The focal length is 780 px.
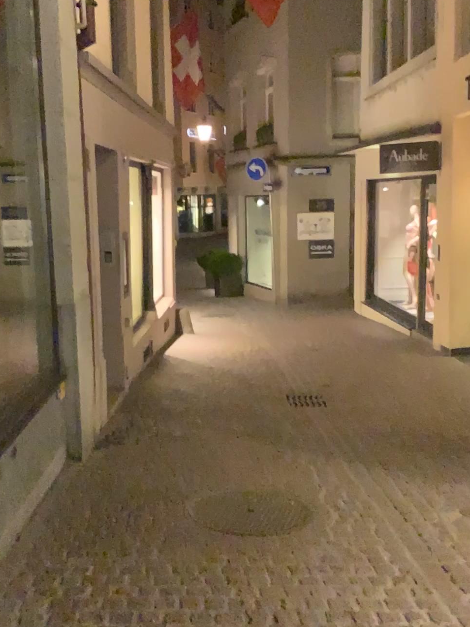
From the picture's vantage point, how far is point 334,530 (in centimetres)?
409

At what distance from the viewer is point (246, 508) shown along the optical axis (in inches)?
172

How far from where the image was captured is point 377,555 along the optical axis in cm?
377

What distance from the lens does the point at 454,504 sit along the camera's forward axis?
174 inches

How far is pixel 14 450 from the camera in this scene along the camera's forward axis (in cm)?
401

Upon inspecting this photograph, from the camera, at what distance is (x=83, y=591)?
10.9 feet

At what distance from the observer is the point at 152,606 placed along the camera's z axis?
3204 mm

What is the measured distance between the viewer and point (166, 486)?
187 inches

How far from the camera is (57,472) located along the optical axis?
4900mm
